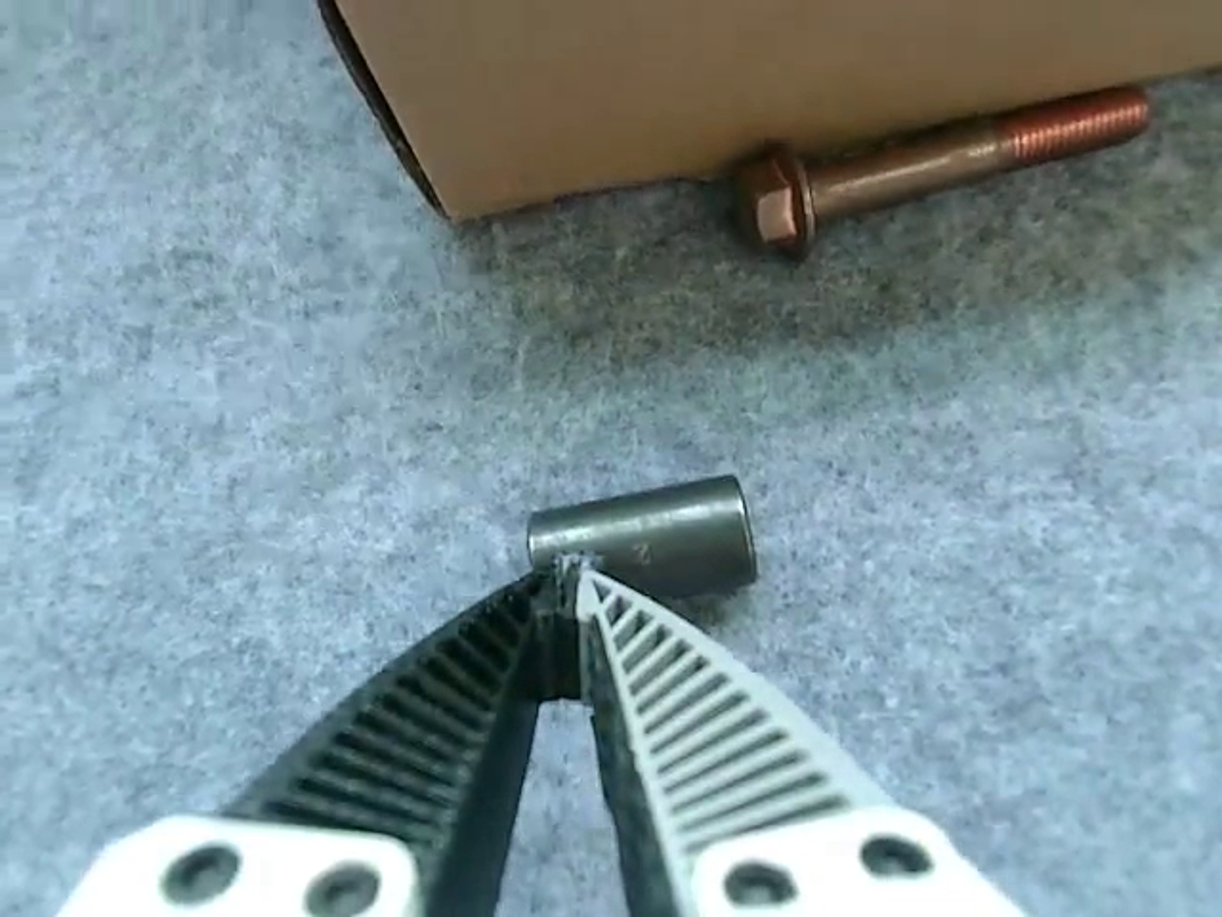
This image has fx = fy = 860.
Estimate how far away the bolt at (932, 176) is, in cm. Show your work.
Physical size ≈ 6.7 cm
Opposite edges: (740, 210), (1105, 146)
Size in pixels = sqrt((1105 - 740)^2 + (210 - 146)^2) = 371 px
Depth = focal length * physical size / size in pixels = 860 * 6.7 / 371 = 15.5 cm
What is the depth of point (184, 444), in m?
0.16
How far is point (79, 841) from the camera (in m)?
0.14
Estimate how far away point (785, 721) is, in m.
0.09
